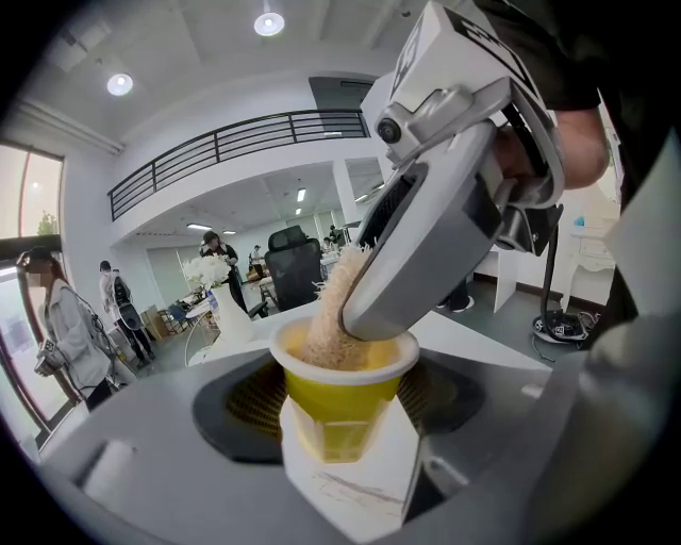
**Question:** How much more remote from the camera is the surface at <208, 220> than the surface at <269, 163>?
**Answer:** Roughly 1.47 m.

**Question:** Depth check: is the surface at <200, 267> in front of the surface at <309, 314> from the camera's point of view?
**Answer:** Yep.

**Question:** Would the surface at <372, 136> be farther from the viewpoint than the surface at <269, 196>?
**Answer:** Nope.

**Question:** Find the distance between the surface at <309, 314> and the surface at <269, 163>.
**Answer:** Roughly 2.89 m.

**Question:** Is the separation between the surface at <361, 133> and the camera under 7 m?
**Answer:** Yep.

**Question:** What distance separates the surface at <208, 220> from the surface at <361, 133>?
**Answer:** Roughly 4.67 m.

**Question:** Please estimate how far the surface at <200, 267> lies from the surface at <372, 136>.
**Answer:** Roughly 3.75 m.

